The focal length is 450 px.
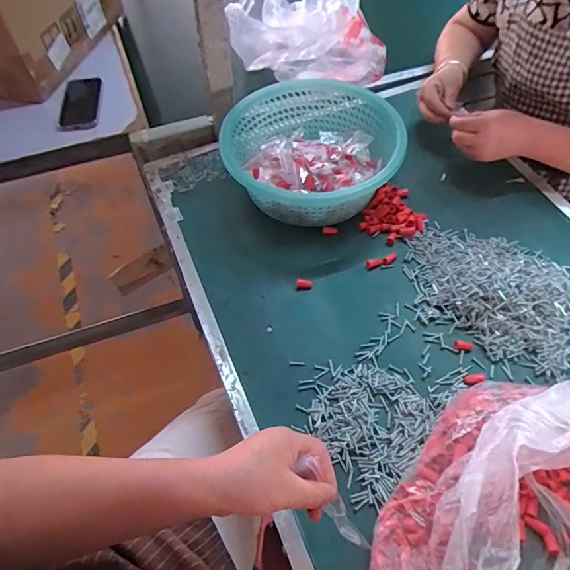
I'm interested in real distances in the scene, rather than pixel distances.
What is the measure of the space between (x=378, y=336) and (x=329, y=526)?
234 millimetres

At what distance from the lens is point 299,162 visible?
26.96 inches

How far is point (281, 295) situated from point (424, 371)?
0.711ft

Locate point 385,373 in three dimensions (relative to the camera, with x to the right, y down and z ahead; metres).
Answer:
(0.127, 0.112, 0.564)

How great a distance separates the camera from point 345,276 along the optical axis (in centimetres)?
65.6

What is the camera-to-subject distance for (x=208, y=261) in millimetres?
659

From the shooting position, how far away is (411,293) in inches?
24.75

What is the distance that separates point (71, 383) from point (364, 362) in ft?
3.703

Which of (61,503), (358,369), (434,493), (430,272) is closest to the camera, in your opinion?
(61,503)

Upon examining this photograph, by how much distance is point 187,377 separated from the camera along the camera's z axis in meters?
1.432

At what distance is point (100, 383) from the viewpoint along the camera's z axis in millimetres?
1379

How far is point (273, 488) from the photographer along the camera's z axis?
0.370 m

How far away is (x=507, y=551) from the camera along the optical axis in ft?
1.172

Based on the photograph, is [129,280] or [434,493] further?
[129,280]

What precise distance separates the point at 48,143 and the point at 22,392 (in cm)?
91.5

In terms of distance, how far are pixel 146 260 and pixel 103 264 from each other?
283 millimetres

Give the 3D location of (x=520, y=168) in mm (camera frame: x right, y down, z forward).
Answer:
(401, -198, 763)

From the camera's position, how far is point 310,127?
808mm

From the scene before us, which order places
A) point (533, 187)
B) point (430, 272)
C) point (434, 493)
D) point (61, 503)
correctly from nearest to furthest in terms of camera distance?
point (61, 503) → point (434, 493) → point (430, 272) → point (533, 187)

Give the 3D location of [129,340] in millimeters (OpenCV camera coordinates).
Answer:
(-501, 178, 1445)

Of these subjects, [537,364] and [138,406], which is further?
[138,406]

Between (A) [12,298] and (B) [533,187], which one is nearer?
(B) [533,187]

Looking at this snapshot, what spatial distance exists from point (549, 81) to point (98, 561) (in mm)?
928
